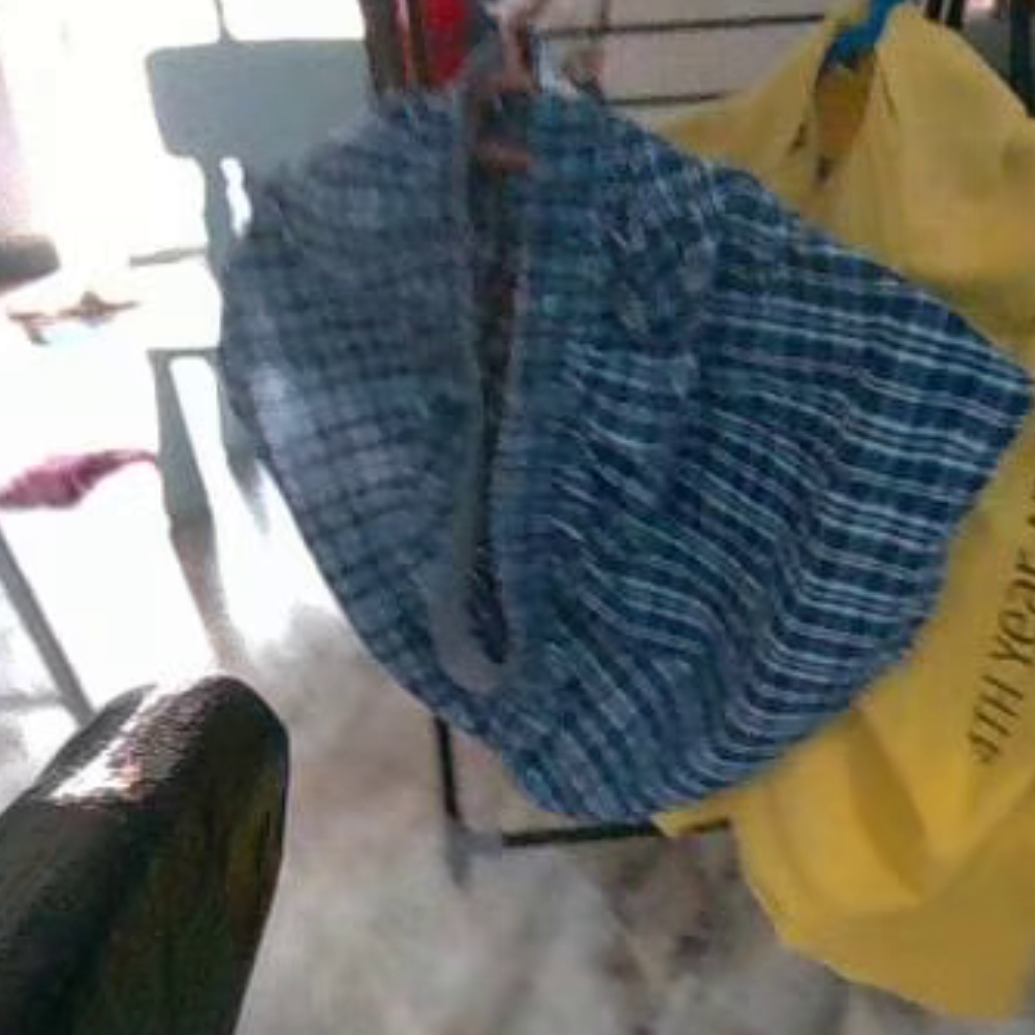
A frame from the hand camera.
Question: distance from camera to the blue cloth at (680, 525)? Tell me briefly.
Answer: Depth: 58.0 centimeters.

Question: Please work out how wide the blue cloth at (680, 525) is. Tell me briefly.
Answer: It measures about 37.9 centimeters.

